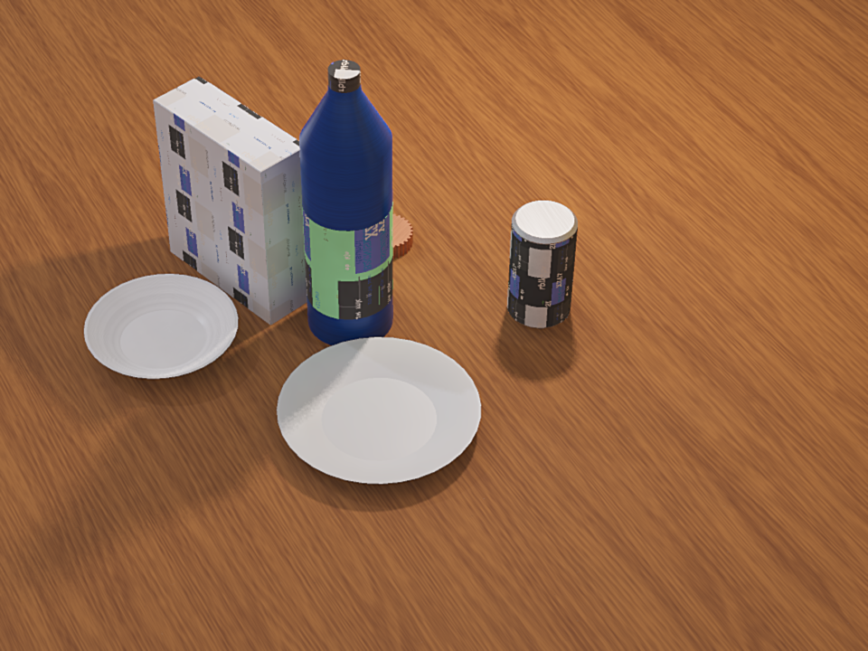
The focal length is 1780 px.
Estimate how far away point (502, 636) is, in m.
1.54
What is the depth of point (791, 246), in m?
1.93
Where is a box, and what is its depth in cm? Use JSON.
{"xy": [232, 197], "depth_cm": 175.2}
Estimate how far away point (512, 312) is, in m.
1.83
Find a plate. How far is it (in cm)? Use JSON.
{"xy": [379, 410], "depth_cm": 173.4}
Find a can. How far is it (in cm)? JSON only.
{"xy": [542, 264], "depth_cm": 176.3}
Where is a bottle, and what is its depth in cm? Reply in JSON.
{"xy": [347, 212], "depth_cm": 168.2}
